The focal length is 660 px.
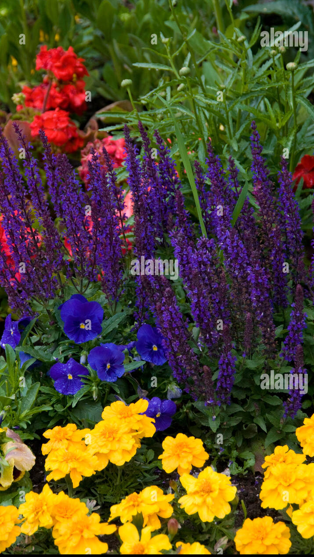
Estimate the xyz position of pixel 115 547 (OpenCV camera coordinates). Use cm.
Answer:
(-15, 95, 230)

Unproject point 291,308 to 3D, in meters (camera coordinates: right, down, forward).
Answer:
(0.59, 0.13, 2.89)

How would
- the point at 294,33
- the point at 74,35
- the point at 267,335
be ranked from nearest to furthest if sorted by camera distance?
the point at 267,335 → the point at 294,33 → the point at 74,35

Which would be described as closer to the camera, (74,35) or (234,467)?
(234,467)

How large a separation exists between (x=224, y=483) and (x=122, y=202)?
133 cm

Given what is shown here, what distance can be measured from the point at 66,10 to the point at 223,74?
1.57m

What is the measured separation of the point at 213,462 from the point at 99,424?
1.74 feet

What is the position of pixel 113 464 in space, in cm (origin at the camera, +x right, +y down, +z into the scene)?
(-17, 72, 254)

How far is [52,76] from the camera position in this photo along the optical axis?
466 cm

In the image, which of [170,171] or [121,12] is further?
[121,12]

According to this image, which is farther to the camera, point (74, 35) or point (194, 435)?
point (74, 35)

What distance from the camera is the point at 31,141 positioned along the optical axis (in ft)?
14.7

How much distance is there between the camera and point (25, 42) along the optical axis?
520 centimetres

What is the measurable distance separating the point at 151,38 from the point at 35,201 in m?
2.53

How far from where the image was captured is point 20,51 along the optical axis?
5322 mm

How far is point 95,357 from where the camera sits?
256cm

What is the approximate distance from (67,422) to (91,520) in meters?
0.76

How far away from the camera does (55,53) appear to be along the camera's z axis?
456 centimetres

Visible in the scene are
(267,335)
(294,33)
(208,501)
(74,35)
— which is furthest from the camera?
(74,35)

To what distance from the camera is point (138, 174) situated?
274 centimetres

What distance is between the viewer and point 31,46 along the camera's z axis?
17.3ft

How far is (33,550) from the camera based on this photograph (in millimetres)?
2199

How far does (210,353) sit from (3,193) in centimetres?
105
